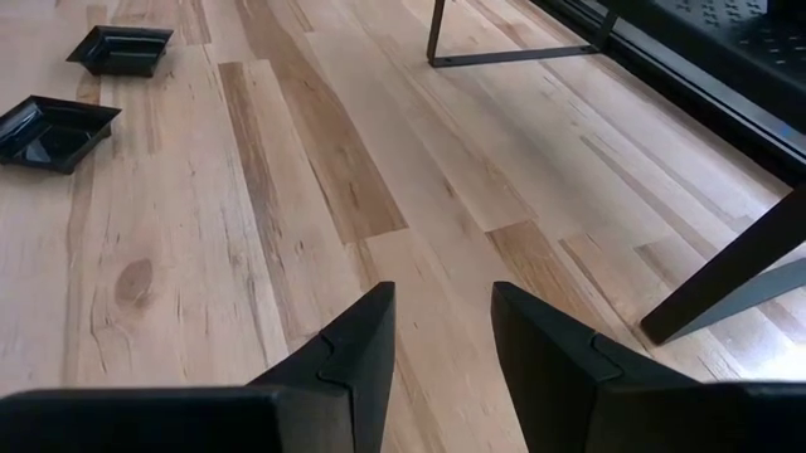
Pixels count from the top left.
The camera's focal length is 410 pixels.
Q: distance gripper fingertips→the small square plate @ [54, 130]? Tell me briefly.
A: 31.1 centimetres away.
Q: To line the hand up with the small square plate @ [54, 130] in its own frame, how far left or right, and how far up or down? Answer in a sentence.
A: You'd move 25.2 centimetres left and 2.4 centimetres up.
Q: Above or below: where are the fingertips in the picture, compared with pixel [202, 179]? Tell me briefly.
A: In the picture, the fingertips are below pixel [202, 179].
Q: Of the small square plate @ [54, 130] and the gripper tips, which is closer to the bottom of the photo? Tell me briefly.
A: The gripper tips are nearer the bottom of the photo than the small square plate @ [54, 130].
